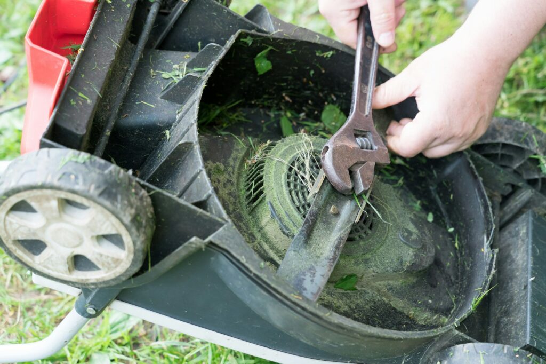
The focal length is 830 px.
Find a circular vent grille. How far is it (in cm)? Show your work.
Location: (303, 186)
Endpoints: (288, 167), (370, 234)
Size in pixels = √((370 − 288)² + (234 − 167)²) = 106 px
Actual size ≈ 13.0 cm
Distance = focal length × actual size / size in pixels = 830 × 13.0 / 106 = 101.8 cm
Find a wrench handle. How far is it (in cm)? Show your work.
Location: (364, 65)
Endpoints: (362, 114), (367, 5)
Size in pixels = √((367 − 362)² + (114 − 5)²) = 109 px
Actual size ≈ 14.1 cm
Distance = focal length × actual size / size in pixels = 830 × 14.1 / 109 = 107.4 cm
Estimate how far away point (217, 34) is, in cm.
109.1
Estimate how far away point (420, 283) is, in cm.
108.8
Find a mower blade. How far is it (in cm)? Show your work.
Location: (318, 242)
Endpoints: (297, 292), (340, 194)
Size in pixels = √((340 − 297)² + (292 − 194)²) = 107 px
Actual size ≈ 12.1 cm
Distance = focal length × actual size / size in pixels = 830 × 12.1 / 107 = 93.9 cm
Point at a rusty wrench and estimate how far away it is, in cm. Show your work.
Location: (359, 125)
Endpoints: (347, 194), (367, 5)
Size in pixels = √((367 − 347)² + (194 − 5)²) = 190 px
Actual size ≈ 23.1 cm
Distance = focal length × actual size / size in pixels = 830 × 23.1 / 190 = 100.9 cm
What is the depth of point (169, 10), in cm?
109.7
